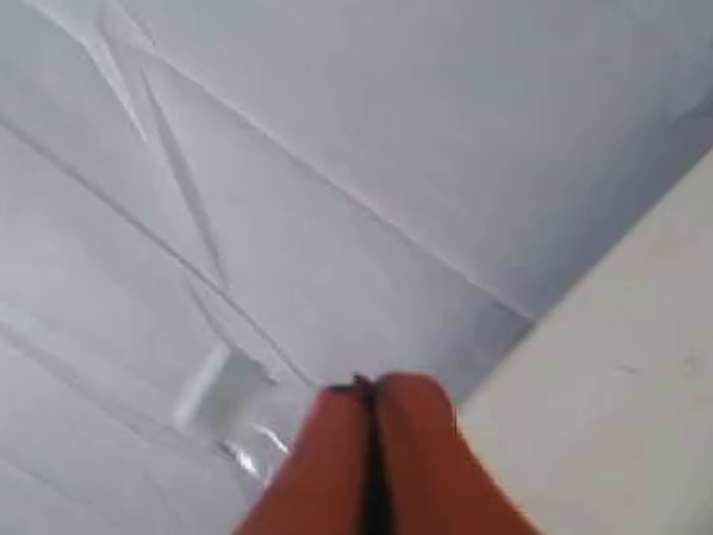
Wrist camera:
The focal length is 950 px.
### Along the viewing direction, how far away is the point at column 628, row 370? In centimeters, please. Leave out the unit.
58.1

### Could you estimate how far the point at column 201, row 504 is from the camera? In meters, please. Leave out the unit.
0.950

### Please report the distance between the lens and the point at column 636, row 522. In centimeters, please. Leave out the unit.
49.1

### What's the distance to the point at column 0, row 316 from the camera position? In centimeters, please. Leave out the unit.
87.2

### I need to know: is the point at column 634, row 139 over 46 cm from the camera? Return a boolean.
True

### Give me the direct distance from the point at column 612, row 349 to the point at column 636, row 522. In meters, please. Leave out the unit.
0.145

